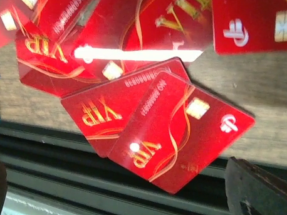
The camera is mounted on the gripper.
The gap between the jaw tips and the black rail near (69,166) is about 4.8 in.
